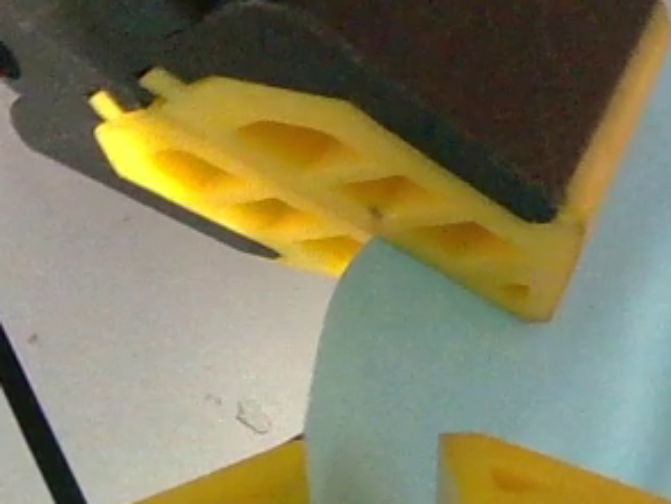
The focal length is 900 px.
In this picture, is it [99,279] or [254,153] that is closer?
[254,153]

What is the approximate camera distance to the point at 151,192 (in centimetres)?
10.8

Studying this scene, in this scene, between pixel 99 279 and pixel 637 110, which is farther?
pixel 99 279

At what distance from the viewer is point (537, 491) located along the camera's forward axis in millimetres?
78

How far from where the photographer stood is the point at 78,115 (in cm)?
9.8

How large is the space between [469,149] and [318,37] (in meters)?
0.018

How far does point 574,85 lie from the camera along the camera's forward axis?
0.283 ft

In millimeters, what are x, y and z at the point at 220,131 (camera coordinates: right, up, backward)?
(-11, 11, -84)

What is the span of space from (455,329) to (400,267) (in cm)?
1.4

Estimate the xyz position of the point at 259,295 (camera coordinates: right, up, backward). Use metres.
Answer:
(-0.013, -0.007, -0.161)

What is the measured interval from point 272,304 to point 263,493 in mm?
82

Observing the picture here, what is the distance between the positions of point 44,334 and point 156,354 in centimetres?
1.8

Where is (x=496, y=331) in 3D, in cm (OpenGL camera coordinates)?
(2.2, -1.1, -12.6)

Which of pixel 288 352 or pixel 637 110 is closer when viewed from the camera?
pixel 637 110

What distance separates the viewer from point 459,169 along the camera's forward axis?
80mm

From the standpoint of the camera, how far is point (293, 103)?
76 millimetres

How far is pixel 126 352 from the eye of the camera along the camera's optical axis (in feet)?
0.497

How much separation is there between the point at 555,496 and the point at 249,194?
0.045 m

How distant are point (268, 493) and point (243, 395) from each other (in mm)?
73

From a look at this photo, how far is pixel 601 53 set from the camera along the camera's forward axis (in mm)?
90

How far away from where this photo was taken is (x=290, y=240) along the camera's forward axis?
111 mm
